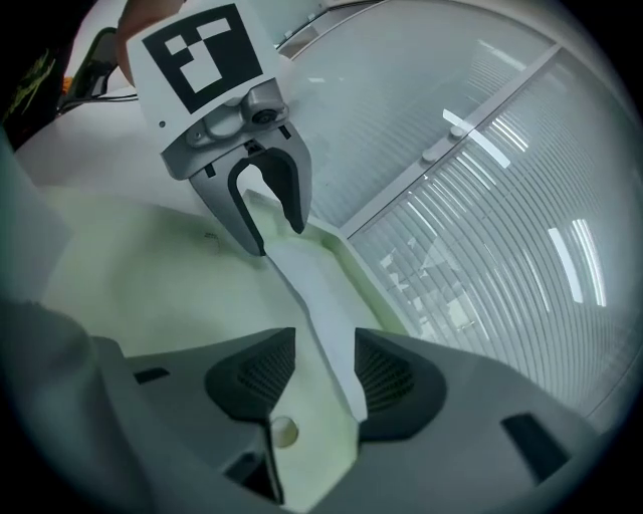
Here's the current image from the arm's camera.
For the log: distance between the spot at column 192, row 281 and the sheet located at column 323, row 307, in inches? Roughly 7 inches.
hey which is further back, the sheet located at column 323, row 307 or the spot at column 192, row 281 The farther one is the sheet located at column 323, row 307.
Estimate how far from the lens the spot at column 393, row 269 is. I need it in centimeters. I'd estimate 33 centimeters.
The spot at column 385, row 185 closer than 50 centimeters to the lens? yes
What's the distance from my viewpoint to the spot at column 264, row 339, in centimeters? Close to 8 centimeters.
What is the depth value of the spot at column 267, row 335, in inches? About 3 inches from the camera.
